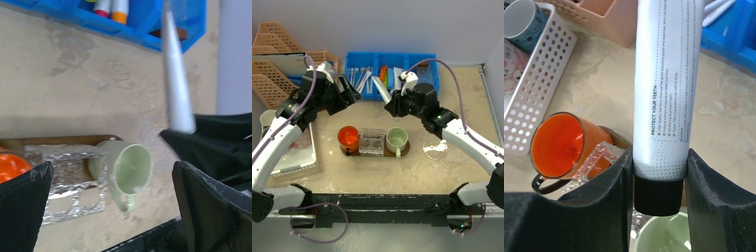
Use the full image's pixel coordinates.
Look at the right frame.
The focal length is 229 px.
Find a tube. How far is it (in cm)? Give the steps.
Position in the image: (667, 89)
Edges: (634, 105), (693, 108)
Size in pixels = sqrt((693 - 634)^2 + (108 - 105)^2) = 59 px
Physical size ≈ 3.2 cm
Distance from the camera = focal length * physical size / size in pixels = 229 * 3.2 / 59 = 12.4 cm
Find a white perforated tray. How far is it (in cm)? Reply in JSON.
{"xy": [514, 112], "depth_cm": 39.5}
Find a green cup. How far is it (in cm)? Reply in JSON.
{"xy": [662, 239], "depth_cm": 30.1}
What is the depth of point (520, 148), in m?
0.43
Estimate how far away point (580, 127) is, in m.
0.35
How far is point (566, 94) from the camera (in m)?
0.46
